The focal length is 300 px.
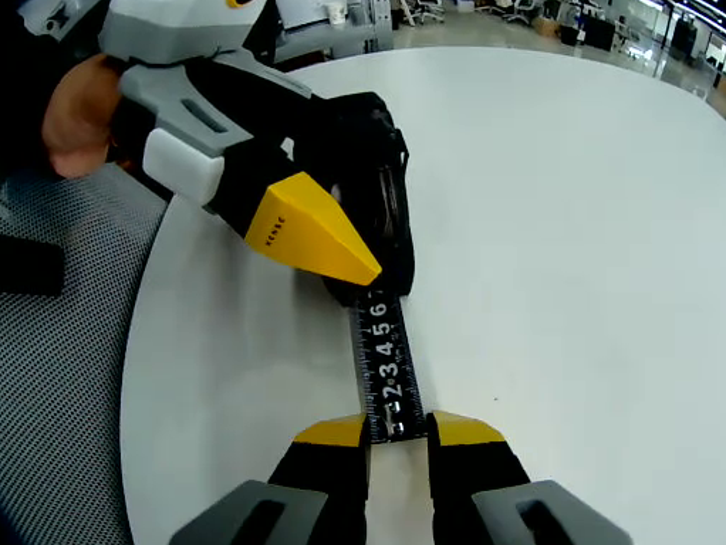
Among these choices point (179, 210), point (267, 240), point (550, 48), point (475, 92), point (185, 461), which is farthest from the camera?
point (550, 48)

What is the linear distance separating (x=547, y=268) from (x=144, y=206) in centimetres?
34.0

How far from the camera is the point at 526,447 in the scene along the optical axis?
104 millimetres

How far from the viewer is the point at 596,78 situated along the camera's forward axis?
295 mm

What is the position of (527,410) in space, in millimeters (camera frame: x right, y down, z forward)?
(74, 64, 113)

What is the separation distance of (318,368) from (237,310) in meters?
0.065

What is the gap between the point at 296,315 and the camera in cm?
16.1

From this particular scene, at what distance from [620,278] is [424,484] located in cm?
16.1

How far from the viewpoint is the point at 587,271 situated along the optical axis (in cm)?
14.2

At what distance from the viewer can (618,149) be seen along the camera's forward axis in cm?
19.7

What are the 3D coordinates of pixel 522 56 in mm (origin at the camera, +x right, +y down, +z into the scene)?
(246, -353, 342)

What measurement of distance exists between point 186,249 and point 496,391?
0.754 feet

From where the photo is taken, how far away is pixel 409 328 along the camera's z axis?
14.6cm

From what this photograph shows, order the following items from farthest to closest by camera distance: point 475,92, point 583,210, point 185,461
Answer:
point 475,92 > point 583,210 > point 185,461

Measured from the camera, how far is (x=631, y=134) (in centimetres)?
21.0

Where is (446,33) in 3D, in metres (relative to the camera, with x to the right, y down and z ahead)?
(0.876, -2.742, 2.539)

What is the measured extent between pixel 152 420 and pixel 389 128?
207 millimetres

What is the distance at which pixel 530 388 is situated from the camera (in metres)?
0.118

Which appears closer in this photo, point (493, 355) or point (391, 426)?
point (391, 426)

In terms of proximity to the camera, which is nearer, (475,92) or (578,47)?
(475,92)

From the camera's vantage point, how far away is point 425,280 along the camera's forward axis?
15.9cm

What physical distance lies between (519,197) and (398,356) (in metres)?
0.137

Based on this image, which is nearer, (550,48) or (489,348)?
(489,348)
